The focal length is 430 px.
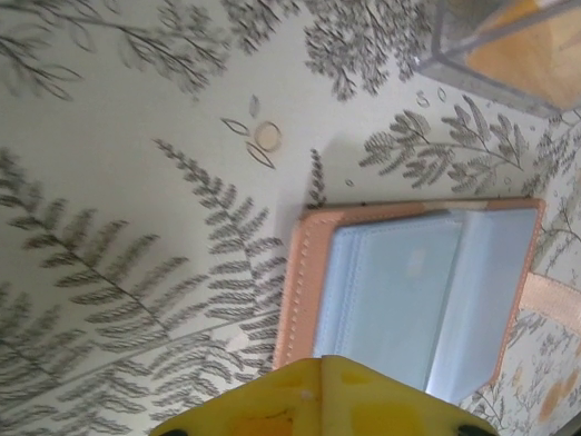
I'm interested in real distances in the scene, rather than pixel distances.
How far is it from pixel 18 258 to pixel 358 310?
0.09m

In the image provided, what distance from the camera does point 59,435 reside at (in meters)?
0.10

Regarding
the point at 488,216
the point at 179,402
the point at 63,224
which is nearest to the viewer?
the point at 63,224

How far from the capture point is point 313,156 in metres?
0.12

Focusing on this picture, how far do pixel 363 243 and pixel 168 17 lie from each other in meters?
0.08

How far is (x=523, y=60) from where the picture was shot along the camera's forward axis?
0.469 ft

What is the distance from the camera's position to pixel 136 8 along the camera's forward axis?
85mm

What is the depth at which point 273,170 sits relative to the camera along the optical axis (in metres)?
0.11

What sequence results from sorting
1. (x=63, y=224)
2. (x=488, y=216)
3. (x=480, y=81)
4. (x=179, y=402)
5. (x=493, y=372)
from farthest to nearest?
(x=493, y=372), (x=488, y=216), (x=480, y=81), (x=179, y=402), (x=63, y=224)

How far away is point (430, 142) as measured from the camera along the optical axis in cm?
15.1

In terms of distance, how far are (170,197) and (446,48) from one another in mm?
98

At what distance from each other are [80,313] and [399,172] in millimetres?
103

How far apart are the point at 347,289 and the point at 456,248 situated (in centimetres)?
5.7

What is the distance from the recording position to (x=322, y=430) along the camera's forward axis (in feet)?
0.21

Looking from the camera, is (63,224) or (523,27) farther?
(523,27)

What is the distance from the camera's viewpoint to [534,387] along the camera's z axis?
0.31 metres

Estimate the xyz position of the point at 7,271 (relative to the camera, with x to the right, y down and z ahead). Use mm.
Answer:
(-54, 10, 84)

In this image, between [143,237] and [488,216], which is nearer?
[143,237]

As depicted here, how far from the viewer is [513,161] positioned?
0.19 metres

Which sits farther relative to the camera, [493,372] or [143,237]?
[493,372]

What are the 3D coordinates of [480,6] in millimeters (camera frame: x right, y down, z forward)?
(64, -71, 141)

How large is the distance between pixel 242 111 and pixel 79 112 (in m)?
0.04

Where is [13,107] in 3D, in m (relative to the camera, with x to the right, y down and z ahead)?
(-0.048, -0.019, 0.078)
